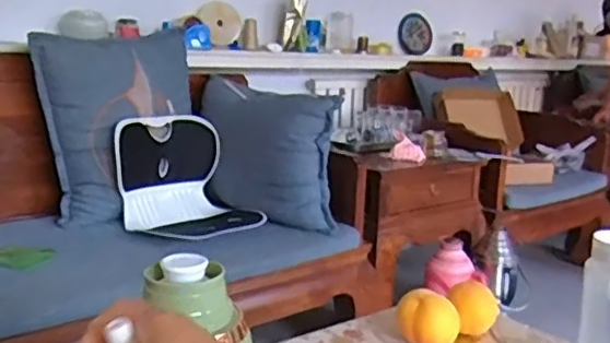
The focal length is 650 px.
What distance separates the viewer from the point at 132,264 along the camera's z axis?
1656 mm

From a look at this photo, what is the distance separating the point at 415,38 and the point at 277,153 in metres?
1.239

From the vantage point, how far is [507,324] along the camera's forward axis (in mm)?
1015

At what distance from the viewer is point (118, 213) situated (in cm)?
182.2

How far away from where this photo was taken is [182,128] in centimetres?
192.3

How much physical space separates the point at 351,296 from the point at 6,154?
3.436 feet

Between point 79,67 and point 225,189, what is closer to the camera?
point 79,67

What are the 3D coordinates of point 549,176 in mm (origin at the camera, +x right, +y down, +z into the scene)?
(934, 19, 2492)

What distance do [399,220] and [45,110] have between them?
1.084 m

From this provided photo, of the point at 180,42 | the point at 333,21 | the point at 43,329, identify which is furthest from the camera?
the point at 333,21

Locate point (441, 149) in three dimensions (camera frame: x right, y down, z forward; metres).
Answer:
(0.448, -0.074, 2.148)

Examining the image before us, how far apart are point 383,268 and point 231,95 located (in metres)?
0.708

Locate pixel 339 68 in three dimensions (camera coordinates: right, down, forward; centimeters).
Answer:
(13.6, -40.8, 257.6)

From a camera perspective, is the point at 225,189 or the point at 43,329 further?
the point at 225,189

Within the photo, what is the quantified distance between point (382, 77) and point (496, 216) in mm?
768

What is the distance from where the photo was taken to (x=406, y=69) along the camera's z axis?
270.3 cm

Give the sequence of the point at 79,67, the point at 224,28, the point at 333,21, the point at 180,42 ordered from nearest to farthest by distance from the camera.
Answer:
the point at 79,67 → the point at 180,42 → the point at 224,28 → the point at 333,21

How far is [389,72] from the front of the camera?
106.88 inches

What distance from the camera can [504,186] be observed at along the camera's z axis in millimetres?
2363

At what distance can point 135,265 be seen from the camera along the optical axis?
5.458ft

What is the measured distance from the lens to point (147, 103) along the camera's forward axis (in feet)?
6.170

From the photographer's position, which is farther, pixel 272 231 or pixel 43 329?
pixel 272 231

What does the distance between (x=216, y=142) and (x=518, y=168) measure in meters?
1.103
